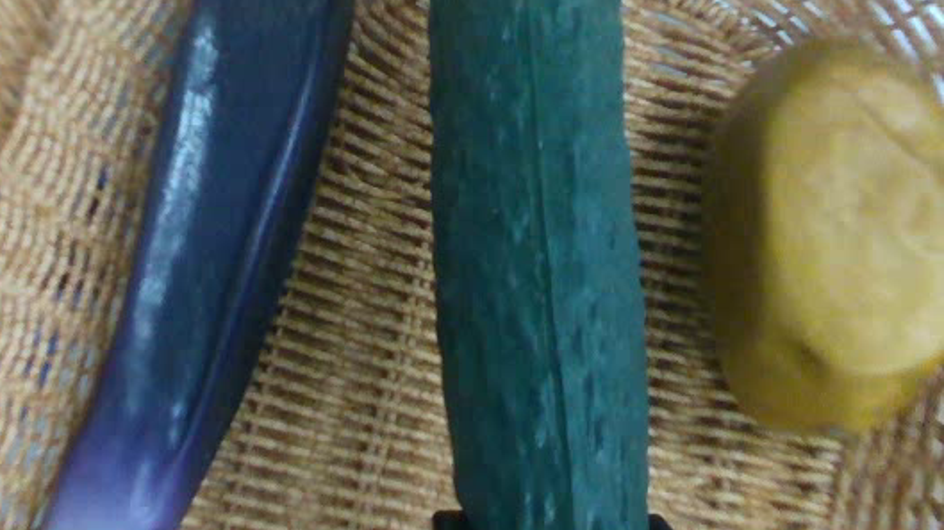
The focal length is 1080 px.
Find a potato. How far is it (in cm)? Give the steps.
Pixel: (823, 213)
Edges: (823, 43), (823, 427)
Size in pixels = 427 − 43 = 384 px
Physical size ≈ 8.5 cm
Distance = focal length × physical size / size in pixels = 1080 × 8.5 / 384 = 23.9 cm
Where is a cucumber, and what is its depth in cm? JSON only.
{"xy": [538, 243], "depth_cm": 15.2}
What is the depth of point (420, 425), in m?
0.28
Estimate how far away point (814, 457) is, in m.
0.27
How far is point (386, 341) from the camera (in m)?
0.28
